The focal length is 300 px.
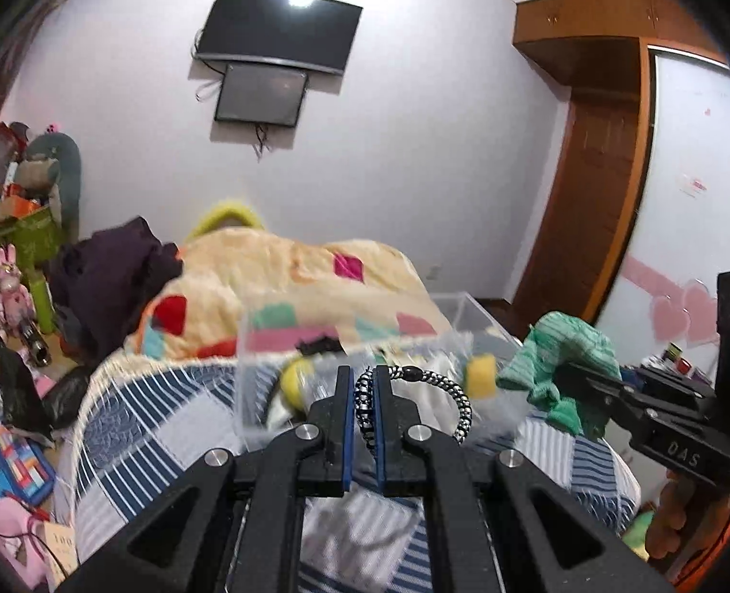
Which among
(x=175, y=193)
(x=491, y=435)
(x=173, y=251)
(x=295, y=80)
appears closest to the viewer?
(x=491, y=435)

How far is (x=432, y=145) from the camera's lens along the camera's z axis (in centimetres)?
151.7

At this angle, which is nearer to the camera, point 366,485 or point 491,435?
point 366,485

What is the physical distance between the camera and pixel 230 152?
118.4 centimetres

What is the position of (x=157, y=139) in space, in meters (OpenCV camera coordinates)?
(-0.985, -0.752, 0.996)

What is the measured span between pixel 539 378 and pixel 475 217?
76.22 inches

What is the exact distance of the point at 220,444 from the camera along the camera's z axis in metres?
0.201

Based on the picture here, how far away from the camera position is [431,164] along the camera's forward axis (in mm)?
1575

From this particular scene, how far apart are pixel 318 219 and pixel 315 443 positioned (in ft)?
5.006

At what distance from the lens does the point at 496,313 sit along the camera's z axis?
88.66 inches

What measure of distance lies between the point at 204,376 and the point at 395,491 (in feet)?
0.872

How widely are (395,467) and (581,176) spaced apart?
238.4cm

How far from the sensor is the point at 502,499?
56 millimetres

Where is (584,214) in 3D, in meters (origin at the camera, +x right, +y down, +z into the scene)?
(1.551, -0.589, 1.610)

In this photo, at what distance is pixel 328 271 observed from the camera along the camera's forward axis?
2.404ft

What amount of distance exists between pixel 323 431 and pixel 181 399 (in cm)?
22.4

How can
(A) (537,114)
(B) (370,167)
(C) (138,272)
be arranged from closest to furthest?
(C) (138,272)
(B) (370,167)
(A) (537,114)

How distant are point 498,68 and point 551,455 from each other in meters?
2.131

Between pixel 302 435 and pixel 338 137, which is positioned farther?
pixel 338 137

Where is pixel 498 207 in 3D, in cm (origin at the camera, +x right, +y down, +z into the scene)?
(95.2, -63.9, 189.7)

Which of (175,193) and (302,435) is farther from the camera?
(175,193)

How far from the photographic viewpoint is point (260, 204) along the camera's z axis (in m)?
1.366

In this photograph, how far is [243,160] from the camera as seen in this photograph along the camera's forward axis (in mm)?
1227
